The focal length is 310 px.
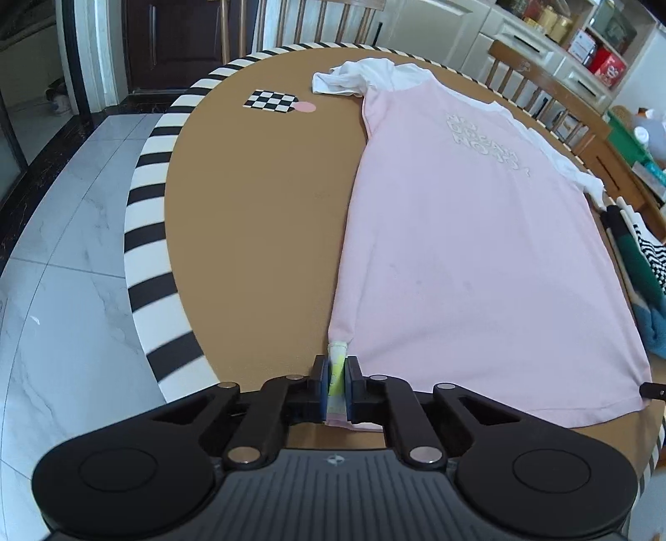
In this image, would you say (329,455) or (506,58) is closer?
(329,455)

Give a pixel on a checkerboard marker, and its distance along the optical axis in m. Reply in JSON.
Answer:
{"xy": [271, 100], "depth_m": 0.335}

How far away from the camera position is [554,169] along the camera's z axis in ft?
1.405

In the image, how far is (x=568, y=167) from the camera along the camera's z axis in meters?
0.459

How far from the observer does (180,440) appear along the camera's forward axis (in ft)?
0.198

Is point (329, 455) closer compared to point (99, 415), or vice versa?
point (329, 455)

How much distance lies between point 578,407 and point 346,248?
9.82 inches

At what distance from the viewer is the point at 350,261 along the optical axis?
217 millimetres

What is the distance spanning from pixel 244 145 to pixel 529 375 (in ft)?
1.107

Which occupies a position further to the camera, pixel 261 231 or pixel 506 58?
pixel 506 58

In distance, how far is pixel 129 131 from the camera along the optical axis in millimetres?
1368

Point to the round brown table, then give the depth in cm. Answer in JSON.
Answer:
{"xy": [258, 217], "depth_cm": 24.2}

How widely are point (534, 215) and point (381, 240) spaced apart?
0.234 metres

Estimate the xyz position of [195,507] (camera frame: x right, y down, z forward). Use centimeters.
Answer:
(-2.5, 3.9, 4.2)

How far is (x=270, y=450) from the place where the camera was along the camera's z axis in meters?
0.064

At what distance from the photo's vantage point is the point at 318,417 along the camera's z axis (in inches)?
3.96

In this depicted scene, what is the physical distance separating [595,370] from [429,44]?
1373 mm

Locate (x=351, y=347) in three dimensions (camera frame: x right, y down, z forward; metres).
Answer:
(0.011, 0.034, 0.182)

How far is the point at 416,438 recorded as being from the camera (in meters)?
0.066

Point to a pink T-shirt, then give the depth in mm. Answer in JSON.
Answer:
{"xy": [478, 232], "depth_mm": 273}
